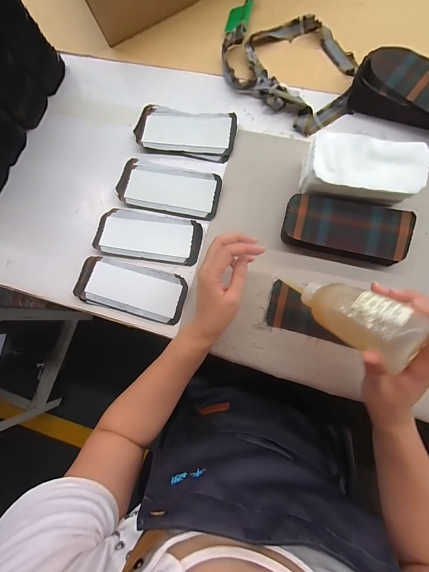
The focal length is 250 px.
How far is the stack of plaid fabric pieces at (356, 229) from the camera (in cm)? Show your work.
Opposite edges: (284, 216), (410, 242)
Physical span ≈ 18.9 cm
Span in pixels = √((410 − 284)² + (242 − 216)²) = 129 px
Distance from the camera = focal length × physical span ÷ span in pixels = 250 × 18.9 ÷ 129 = 36.6 cm
